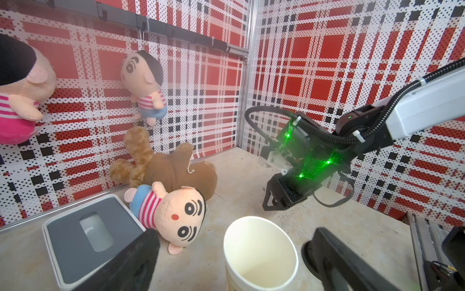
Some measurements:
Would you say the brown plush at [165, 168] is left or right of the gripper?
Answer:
I'm going with left.
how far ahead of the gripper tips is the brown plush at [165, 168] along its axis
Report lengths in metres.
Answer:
0.295m in the pointing direction.
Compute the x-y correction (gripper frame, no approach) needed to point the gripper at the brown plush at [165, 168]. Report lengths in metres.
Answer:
Move the gripper 0.183m left and 0.159m down.
